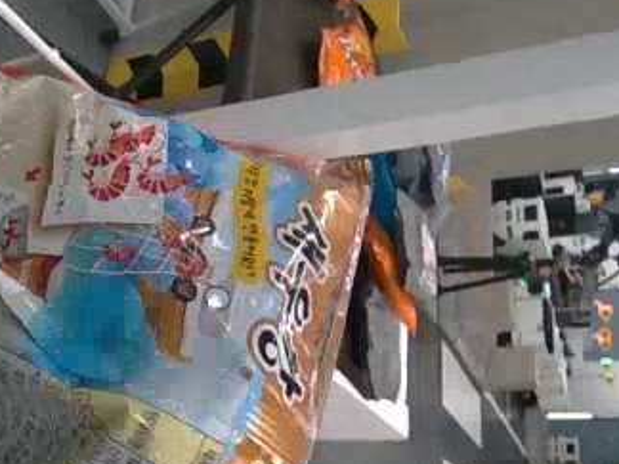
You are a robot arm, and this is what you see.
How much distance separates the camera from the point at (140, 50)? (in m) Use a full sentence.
The range from the camera to the point at (140, 50) is 2.036 m.
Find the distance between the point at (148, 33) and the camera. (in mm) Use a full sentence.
The point at (148, 33) has a depth from the camera of 2044 mm.
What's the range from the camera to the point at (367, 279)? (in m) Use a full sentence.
Seen from the camera, the point at (367, 279) lies at a depth of 1.430 m.
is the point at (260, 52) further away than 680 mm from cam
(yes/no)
Yes.
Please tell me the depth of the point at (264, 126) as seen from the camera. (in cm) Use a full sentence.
The z-distance from the camera to the point at (264, 126) is 19.6 cm.
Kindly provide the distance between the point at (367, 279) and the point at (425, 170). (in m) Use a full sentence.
The segment joining the point at (367, 279) and the point at (425, 170) has a length of 0.239 m.
